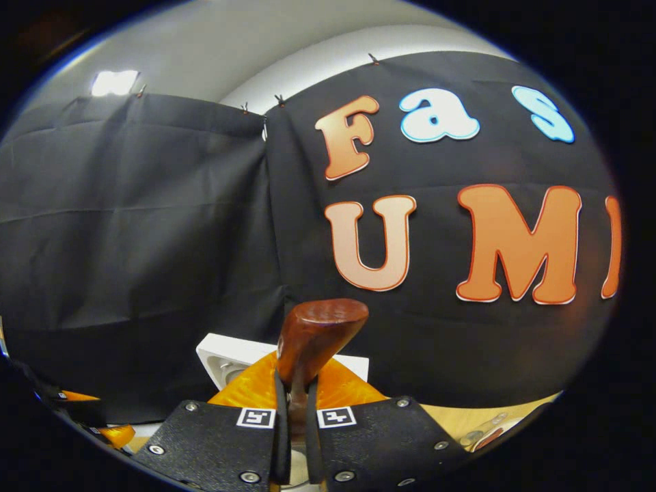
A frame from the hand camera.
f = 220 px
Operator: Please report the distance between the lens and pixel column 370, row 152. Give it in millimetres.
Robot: 620 millimetres
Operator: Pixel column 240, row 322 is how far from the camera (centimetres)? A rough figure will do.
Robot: 90 centimetres
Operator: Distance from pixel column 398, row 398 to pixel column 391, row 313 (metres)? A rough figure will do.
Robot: 0.58 metres
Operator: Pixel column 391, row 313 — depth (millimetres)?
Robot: 603 millimetres
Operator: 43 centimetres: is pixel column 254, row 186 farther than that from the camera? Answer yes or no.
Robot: yes
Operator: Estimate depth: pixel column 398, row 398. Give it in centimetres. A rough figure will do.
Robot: 7 centimetres
